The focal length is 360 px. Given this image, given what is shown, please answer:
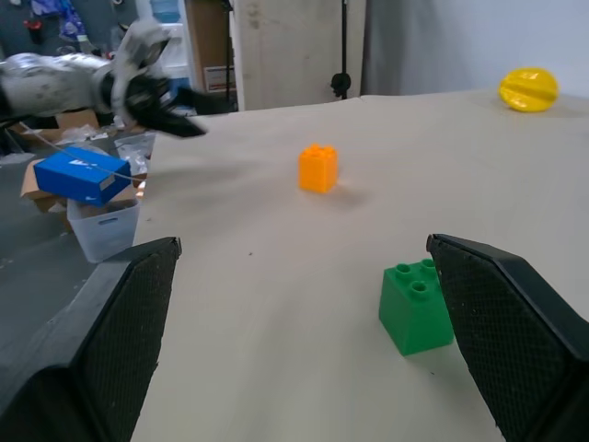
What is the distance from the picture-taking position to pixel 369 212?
33.7 cm

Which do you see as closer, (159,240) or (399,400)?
(159,240)

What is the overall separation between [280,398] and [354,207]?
0.20m

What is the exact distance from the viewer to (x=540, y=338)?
0.06m

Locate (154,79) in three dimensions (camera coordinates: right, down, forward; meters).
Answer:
(-0.143, -0.150, 0.383)

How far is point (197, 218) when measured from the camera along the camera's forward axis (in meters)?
0.34

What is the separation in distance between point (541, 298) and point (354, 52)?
4.032ft

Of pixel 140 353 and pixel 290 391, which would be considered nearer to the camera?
pixel 140 353

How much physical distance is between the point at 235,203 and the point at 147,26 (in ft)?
0.64

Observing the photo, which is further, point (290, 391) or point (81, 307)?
point (290, 391)

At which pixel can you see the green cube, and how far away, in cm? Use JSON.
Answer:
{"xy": [416, 307], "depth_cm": 17.7}

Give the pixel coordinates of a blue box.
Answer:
(84, 176)

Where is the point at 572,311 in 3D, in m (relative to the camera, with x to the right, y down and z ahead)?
(0.050, 0.016, 0.062)

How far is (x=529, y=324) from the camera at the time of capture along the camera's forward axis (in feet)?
0.21

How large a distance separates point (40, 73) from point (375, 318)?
41.1cm

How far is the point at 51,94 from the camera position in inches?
15.10

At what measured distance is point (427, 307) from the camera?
7.00 inches

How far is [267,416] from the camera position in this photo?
17.0cm

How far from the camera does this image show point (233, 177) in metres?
0.41
